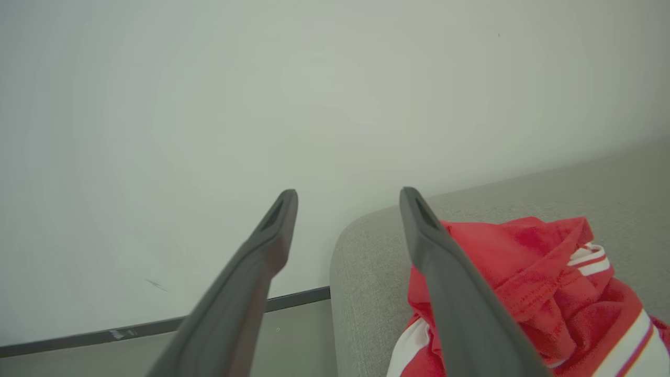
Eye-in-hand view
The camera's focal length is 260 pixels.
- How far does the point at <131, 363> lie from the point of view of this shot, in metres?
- approximately 0.646 m
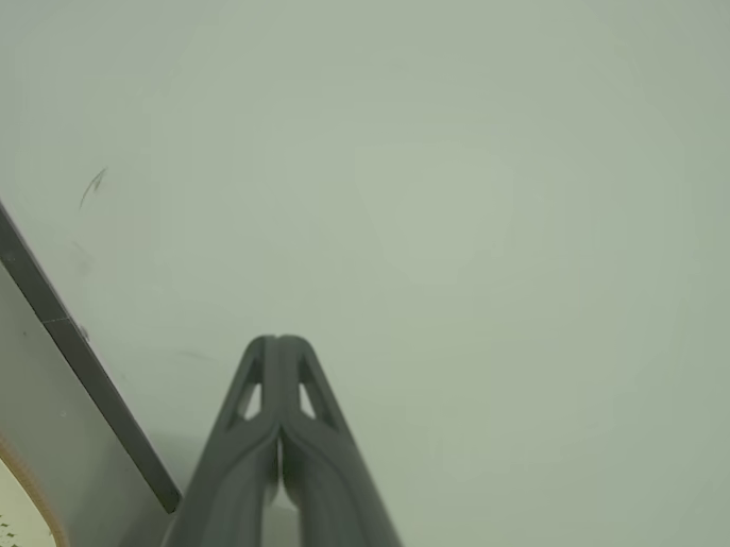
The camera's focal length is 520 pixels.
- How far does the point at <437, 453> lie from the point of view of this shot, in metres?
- approximately 0.765 m
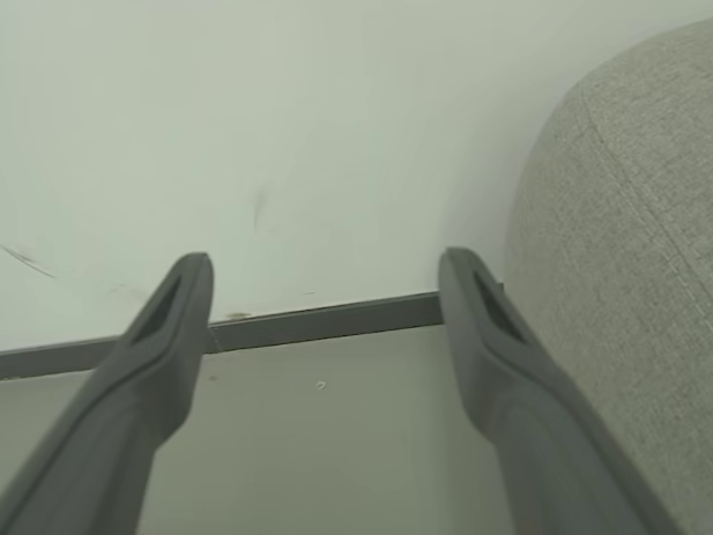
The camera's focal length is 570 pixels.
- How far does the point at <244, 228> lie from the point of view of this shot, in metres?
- approximately 0.533 m
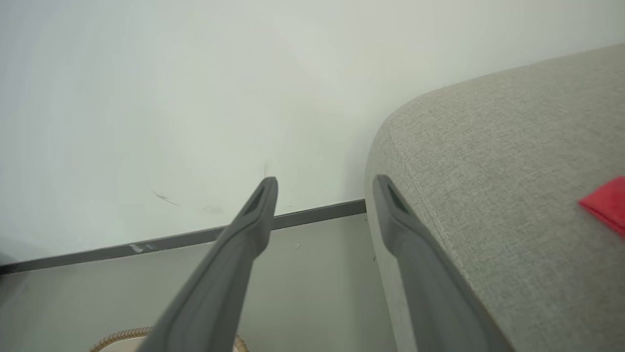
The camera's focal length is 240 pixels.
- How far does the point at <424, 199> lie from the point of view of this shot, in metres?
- approximately 0.187 m
